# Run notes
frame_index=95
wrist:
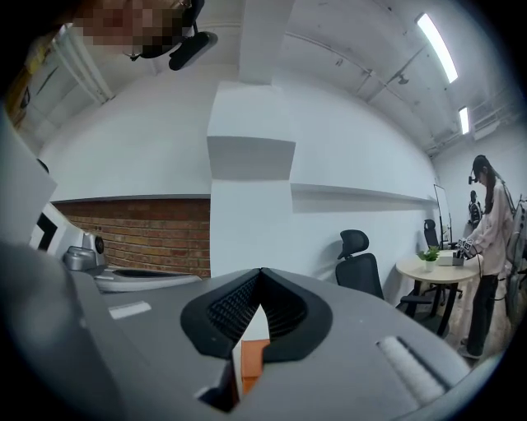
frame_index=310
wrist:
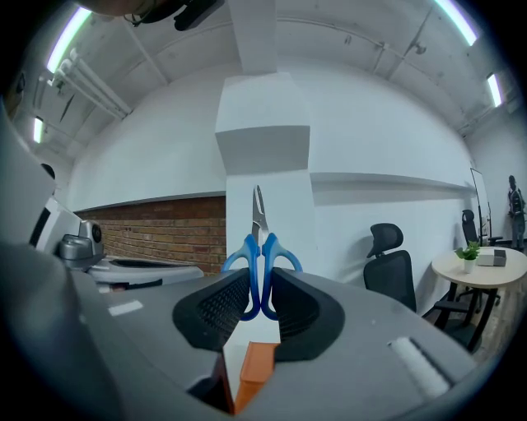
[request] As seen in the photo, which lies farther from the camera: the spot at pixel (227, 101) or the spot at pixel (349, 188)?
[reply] spot at pixel (349, 188)
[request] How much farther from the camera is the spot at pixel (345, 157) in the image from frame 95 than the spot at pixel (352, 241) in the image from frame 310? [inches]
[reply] 6.3
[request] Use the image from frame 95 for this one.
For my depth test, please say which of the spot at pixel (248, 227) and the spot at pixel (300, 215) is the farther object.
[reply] spot at pixel (300, 215)
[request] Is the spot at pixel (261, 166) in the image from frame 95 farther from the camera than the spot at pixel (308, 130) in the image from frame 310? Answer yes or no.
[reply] Yes
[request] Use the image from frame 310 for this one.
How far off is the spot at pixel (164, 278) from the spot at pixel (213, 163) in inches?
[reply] 28.2
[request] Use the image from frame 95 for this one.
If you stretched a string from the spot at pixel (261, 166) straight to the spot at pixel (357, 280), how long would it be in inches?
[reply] 36.7
